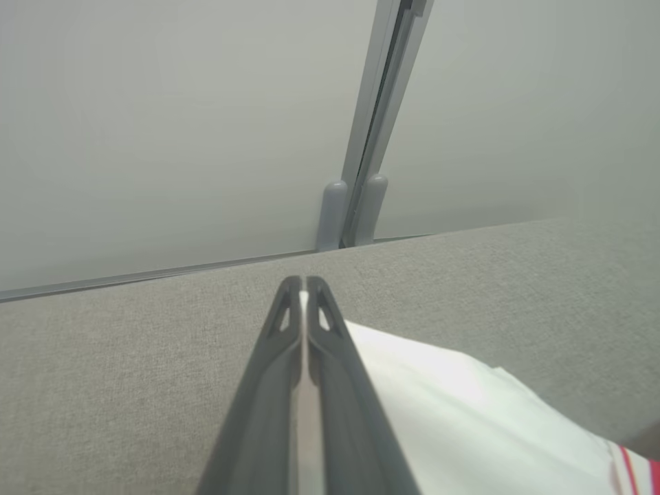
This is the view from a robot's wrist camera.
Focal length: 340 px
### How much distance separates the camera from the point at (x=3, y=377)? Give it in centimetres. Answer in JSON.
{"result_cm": 15.5}

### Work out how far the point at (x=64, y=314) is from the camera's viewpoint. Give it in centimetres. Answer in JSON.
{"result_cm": 18.9}

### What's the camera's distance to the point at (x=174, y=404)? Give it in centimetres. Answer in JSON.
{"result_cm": 15.8}

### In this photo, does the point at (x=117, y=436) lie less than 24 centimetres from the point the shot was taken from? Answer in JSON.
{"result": true}

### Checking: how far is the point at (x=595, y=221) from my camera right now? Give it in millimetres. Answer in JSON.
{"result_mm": 348}

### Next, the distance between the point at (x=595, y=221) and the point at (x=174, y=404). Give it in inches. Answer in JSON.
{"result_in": 16.0}

